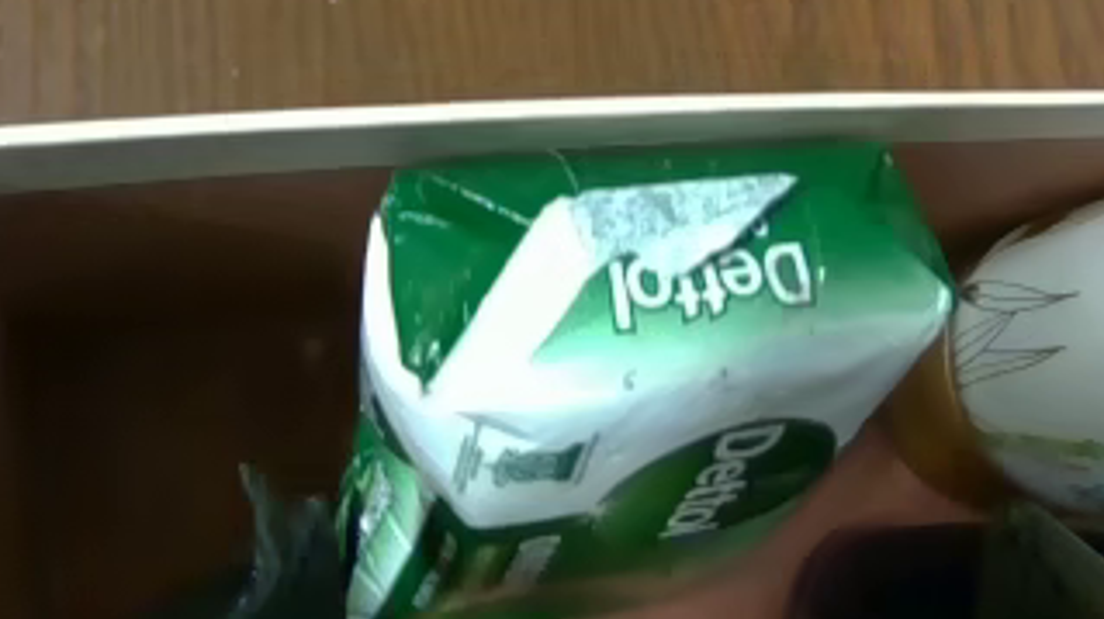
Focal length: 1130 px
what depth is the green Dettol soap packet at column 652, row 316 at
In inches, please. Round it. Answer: around 4 inches
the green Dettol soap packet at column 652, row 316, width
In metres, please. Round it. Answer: around 0.05 metres
